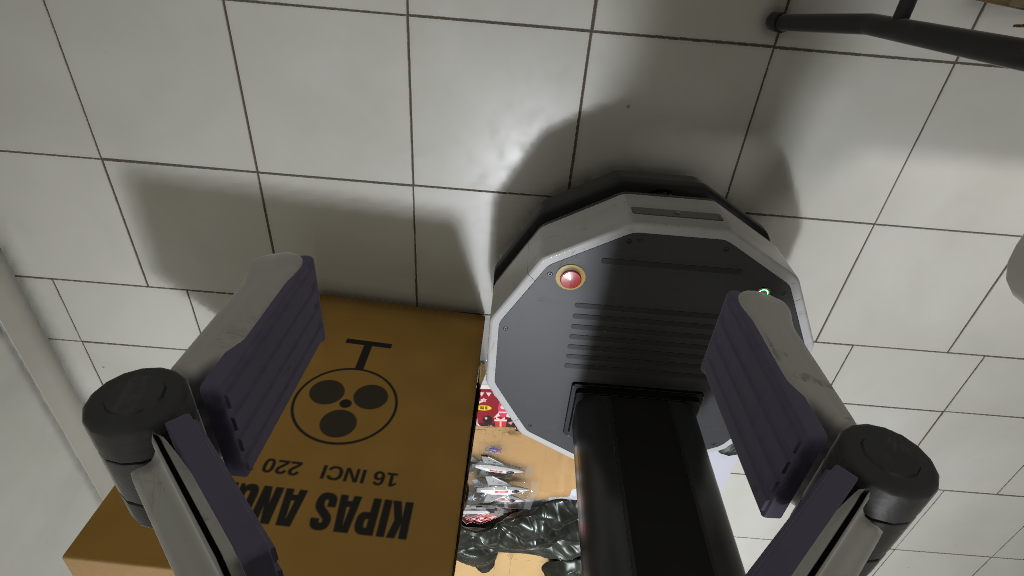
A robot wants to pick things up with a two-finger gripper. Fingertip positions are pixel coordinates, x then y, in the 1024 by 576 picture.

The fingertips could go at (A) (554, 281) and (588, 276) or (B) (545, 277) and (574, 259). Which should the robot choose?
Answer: A

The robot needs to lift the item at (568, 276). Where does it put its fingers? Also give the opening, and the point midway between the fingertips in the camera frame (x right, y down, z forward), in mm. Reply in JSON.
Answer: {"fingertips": [[553, 279], [589, 276]], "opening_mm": 57, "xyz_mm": [93, -15, 869]}

